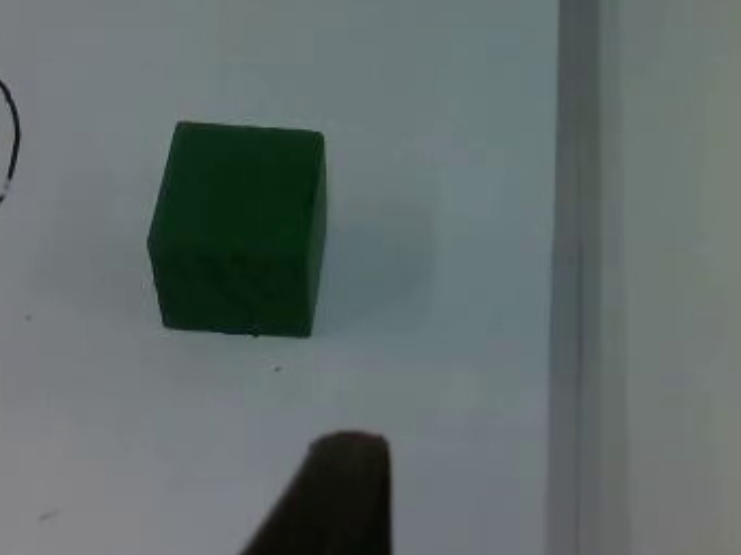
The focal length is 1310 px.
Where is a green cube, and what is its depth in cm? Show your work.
Location: (240, 229)
Edges: (229, 334), (244, 125)
Size in the image = √((244 - 229)² + (334 - 125)²) = 210 px
True size ≈ 6.9 cm
Depth = focal length · true size / size in the image = 1310 · 6.9 / 210 = 43.0 cm
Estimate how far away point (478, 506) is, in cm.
39.7
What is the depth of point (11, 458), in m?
0.404
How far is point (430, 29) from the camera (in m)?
0.532
